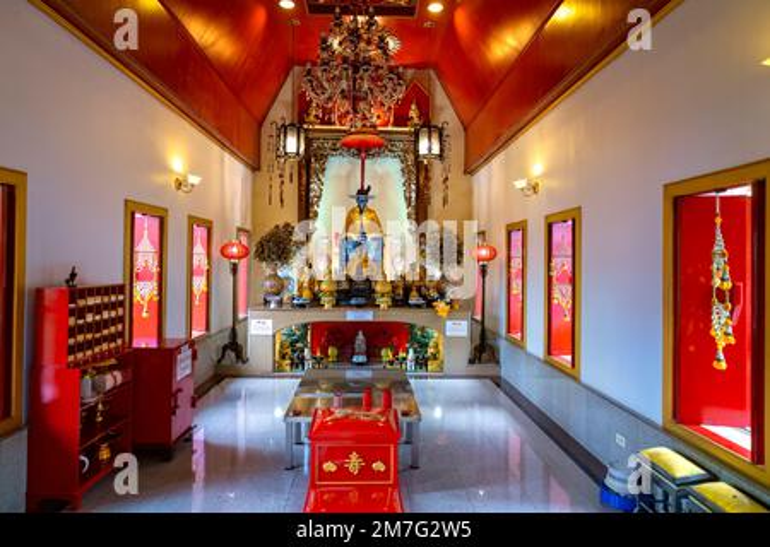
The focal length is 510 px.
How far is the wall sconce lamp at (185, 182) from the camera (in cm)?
629.9
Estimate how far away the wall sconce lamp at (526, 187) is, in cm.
652.3
